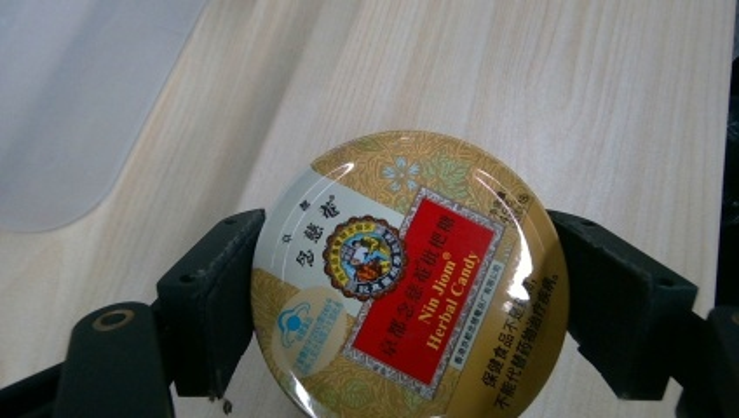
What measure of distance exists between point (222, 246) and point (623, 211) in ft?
0.483

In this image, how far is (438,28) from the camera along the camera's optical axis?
0.162 meters

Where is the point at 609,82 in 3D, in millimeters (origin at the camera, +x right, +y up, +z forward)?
(102, 54, 160)

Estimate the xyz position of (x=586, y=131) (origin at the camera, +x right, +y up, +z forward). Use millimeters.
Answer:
(89, 32, 154)

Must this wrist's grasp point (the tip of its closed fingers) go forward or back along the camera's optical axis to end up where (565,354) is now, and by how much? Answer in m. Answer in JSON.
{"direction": "forward", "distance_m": 0.021}

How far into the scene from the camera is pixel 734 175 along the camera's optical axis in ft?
0.526

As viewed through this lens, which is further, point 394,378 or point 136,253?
point 136,253

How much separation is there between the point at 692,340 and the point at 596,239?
24 millimetres

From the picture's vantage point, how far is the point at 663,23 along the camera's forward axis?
0.168m

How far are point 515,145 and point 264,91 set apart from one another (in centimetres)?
10.3

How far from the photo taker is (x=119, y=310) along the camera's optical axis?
0.065 m

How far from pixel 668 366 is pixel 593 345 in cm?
1.3

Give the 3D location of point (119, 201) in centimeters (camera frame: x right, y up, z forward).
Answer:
(-9.3, 0.3, 13.9)

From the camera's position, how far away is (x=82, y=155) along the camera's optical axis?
0.466ft

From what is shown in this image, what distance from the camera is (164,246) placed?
136 mm

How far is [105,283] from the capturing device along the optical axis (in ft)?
0.435

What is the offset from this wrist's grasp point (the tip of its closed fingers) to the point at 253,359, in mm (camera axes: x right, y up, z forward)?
(-49, -43, 14)

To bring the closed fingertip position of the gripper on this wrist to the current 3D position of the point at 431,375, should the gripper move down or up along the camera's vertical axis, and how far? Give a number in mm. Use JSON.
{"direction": "down", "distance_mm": 26}

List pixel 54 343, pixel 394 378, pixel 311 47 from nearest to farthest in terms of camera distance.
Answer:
pixel 394 378 → pixel 54 343 → pixel 311 47

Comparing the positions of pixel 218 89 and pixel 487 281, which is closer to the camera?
pixel 487 281

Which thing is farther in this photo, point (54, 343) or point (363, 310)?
point (54, 343)

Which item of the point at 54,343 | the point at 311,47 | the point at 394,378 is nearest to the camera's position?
the point at 394,378

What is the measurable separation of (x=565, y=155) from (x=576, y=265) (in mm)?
82

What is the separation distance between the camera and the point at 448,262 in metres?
0.079

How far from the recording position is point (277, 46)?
0.514ft

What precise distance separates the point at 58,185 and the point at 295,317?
12.1 centimetres

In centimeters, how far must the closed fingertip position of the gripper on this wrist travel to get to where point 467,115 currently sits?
6.7
